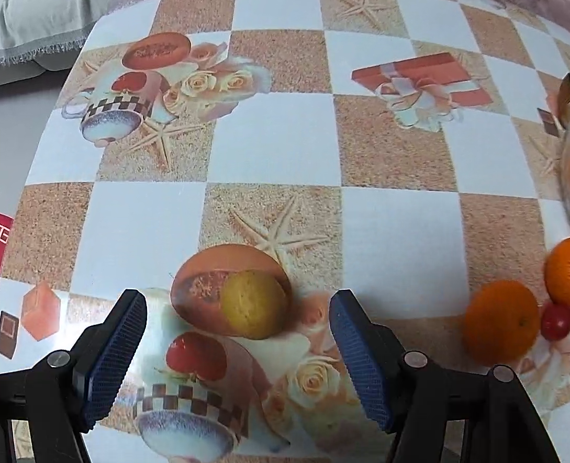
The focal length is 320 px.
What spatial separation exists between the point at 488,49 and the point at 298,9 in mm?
161

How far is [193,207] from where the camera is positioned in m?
0.152

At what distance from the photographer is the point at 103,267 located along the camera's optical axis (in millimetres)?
141

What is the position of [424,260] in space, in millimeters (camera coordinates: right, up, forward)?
(67, -14, 145)

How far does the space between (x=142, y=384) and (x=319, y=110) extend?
6.61 inches

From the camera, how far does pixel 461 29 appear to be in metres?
0.200

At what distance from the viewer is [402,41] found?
19.5 centimetres

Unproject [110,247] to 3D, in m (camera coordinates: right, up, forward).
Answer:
(-0.086, -0.009, 0.144)

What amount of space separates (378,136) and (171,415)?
173 mm

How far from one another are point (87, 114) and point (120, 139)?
4.1cm

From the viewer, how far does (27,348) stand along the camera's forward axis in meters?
0.123

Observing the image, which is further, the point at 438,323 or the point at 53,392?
the point at 438,323

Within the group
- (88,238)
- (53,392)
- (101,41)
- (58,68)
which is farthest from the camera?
(58,68)

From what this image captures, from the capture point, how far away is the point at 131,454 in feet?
0.365

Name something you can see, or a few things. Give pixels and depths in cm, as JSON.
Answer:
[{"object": "single yellow-brown longan", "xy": [254, 304], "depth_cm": 11.6}]

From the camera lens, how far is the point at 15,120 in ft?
2.783

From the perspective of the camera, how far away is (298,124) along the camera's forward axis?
16.9 cm

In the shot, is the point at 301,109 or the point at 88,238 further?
the point at 301,109
